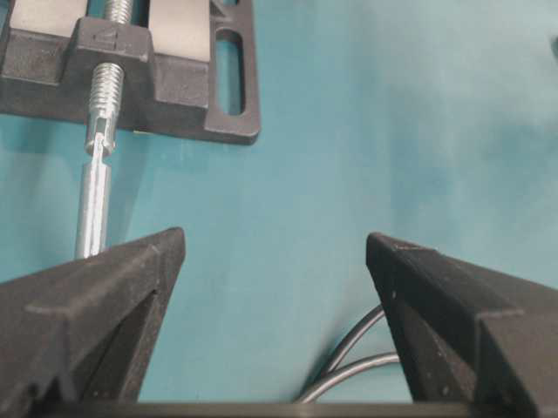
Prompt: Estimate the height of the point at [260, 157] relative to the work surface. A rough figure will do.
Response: It's 0cm up.

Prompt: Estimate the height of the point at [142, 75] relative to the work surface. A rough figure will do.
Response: Its height is 4cm.

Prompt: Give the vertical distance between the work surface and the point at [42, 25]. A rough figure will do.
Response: It's 3cm up.

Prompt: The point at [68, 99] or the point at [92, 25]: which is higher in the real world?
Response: It's the point at [92, 25].

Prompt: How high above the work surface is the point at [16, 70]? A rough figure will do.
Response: It's 3cm up.

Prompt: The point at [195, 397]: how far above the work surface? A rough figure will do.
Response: Its height is 0cm.

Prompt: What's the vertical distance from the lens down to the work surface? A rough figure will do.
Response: It's 24cm up.

